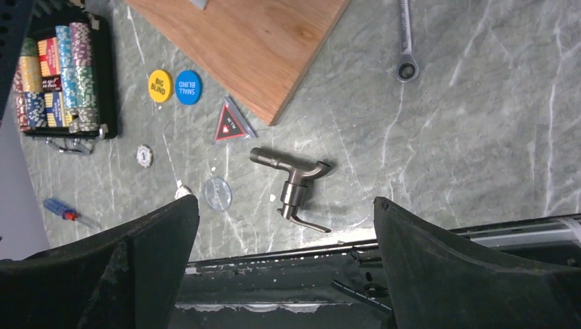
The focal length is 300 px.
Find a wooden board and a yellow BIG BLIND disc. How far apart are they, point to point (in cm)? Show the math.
Wooden board: at (253, 40), depth: about 36.4 cm
Yellow BIG BLIND disc: at (160, 88), depth: about 46.2 cm
Difference in the image plane: about 16.2 cm
Depth difference = 46.2 - 36.4 = 9.8 cm
Straight-line distance = sqrt(difference in the image plane^2 + depth difference^2) = sqrt(16.2^2 + 9.8^2) = 18.9 cm
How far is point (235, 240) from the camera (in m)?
0.44
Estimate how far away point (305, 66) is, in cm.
33.9
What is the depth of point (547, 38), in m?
0.25
